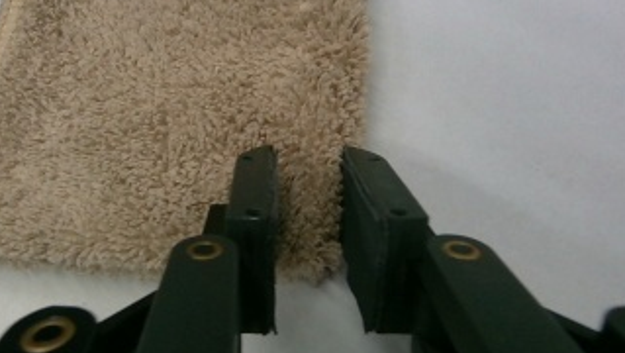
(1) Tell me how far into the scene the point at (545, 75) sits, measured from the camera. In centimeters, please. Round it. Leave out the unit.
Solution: 12
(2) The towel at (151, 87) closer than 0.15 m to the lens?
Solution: Yes.
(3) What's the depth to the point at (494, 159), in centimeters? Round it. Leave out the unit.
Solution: 12
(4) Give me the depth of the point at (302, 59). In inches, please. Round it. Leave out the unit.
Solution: 4
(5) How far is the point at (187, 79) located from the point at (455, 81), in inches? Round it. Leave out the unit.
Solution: 3
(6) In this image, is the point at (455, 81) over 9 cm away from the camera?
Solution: Yes.
